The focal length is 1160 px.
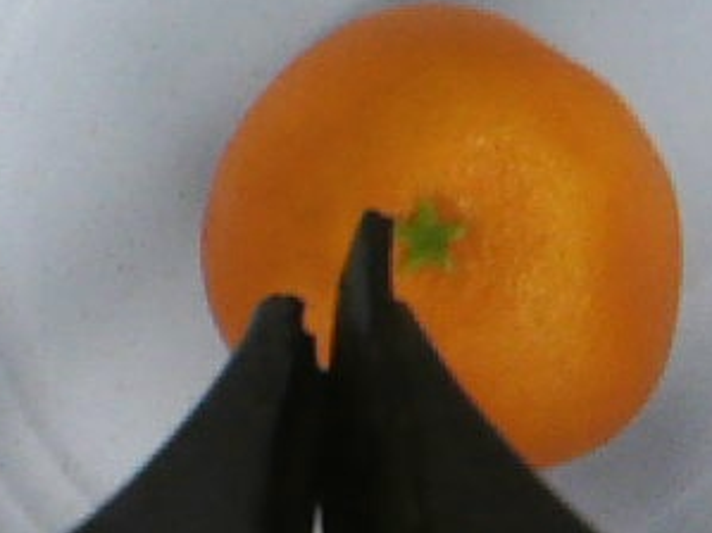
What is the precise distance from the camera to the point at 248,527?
7.9 cm

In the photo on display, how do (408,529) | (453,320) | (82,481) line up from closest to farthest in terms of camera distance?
(408,529)
(453,320)
(82,481)

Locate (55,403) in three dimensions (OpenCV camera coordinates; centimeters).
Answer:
(-5.6, 2.5, 22.4)

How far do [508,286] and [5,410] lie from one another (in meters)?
0.109

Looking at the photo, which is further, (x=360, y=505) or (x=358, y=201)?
(x=358, y=201)

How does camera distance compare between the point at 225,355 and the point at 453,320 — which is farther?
the point at 225,355

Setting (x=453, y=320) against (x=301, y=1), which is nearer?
(x=453, y=320)

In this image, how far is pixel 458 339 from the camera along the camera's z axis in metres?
0.159

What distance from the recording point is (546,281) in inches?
6.25

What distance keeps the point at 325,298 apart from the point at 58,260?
82 mm

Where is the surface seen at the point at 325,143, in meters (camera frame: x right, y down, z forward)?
(-0.004, -0.017, 0.164)

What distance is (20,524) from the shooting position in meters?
0.210

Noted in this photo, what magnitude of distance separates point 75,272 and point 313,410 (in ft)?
0.383

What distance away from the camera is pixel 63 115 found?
0.224 m

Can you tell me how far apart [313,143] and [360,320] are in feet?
0.172

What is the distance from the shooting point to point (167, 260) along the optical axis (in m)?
0.223

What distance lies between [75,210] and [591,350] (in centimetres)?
10.9

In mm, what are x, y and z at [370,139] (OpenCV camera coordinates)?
(2, -18, 161)

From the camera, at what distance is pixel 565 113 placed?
0.163m

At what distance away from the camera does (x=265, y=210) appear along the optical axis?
16.7 centimetres

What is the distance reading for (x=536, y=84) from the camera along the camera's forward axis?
0.163 metres

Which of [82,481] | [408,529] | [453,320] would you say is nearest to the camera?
[408,529]
